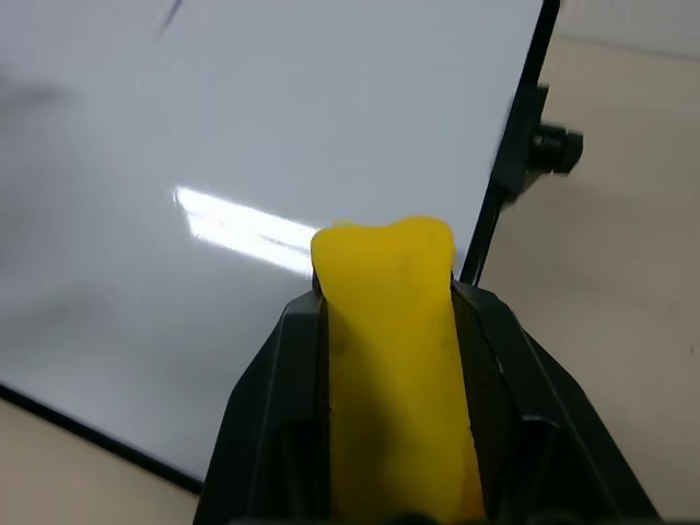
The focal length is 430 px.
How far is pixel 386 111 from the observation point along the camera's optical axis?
0.434 feet

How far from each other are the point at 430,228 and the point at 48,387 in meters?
0.11

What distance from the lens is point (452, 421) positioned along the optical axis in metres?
0.09

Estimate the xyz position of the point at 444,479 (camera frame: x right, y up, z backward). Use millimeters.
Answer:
(19, -42, -81)

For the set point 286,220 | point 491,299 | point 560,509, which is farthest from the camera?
point 286,220

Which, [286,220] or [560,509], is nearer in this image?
[560,509]

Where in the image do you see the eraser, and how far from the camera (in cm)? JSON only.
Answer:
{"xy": [391, 361], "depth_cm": 9.0}

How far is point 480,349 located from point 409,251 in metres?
0.03

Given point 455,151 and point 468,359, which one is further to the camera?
point 455,151

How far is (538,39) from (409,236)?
0.271 ft

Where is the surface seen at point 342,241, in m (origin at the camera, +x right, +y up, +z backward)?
(-0.001, 0.005, -0.102)

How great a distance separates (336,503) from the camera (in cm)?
8.1

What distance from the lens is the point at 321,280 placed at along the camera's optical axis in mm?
98

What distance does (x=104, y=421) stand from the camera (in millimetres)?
106

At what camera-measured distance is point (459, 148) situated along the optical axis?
12.7 cm

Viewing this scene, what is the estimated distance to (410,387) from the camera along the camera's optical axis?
88 millimetres

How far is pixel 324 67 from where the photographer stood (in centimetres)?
13.9

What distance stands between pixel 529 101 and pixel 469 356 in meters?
0.08
